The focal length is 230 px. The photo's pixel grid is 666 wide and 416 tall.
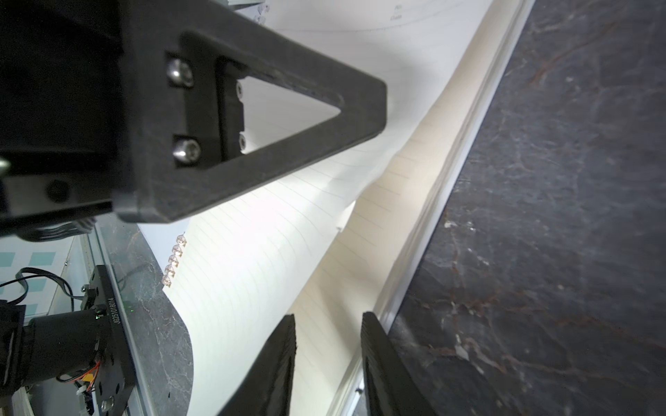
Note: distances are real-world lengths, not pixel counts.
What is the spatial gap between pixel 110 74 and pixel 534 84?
0.490 ft

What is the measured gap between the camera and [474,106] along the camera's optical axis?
4.12 inches

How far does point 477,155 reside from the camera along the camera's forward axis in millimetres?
102

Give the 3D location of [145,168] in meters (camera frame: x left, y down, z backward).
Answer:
(0.052, -0.009, -0.066)

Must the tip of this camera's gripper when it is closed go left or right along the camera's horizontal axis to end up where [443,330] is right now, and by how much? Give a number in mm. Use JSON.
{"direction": "right", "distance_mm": 49}

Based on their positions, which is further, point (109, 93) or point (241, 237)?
point (241, 237)

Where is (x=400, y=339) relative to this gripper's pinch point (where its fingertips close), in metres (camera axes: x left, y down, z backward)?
(-0.033, 0.009, -0.013)

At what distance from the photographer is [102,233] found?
38.7 cm

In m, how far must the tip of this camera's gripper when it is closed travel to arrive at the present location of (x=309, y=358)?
0.048

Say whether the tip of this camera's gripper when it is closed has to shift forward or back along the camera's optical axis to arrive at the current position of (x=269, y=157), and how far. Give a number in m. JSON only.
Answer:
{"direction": "back", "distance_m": 0.019}

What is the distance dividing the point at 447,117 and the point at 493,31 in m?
0.040

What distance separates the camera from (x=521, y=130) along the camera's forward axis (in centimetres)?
9.5

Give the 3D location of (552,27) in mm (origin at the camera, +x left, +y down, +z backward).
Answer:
(-92, -66, -95)

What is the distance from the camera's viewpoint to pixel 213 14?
0.069 metres

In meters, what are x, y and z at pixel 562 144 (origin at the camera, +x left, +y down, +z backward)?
(-0.089, -0.020, -0.088)

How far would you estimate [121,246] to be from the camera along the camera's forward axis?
13.05 inches

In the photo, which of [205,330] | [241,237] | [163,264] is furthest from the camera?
[163,264]

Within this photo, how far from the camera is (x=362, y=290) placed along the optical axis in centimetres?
11.9

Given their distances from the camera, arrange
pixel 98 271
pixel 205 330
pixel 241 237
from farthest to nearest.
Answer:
pixel 98 271, pixel 205 330, pixel 241 237

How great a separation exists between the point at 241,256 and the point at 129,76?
0.386 ft

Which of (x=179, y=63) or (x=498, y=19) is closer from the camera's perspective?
(x=179, y=63)

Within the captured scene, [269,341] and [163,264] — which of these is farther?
[163,264]

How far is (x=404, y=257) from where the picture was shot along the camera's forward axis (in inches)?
4.37

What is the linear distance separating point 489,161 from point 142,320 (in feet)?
1.126

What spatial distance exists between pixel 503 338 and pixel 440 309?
0.023 metres

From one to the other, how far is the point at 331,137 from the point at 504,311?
0.295 ft

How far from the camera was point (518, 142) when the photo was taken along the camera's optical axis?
0.312 feet
